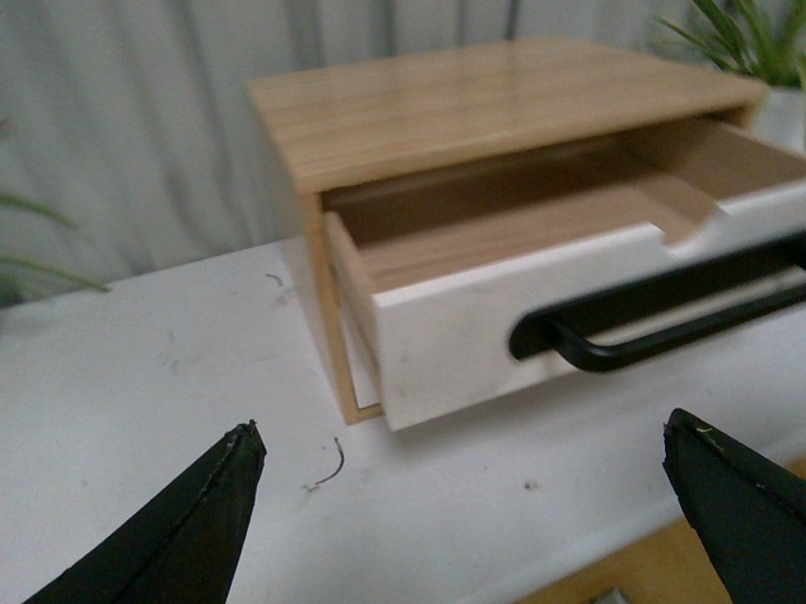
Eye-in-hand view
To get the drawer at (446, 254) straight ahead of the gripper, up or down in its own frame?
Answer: down
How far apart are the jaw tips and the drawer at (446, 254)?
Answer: 257 mm
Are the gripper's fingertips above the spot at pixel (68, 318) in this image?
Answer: no
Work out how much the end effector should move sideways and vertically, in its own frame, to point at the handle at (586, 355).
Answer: 71 mm right, 57 mm down
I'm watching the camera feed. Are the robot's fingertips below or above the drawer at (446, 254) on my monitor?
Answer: below
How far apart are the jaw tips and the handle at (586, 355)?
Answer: 136 mm
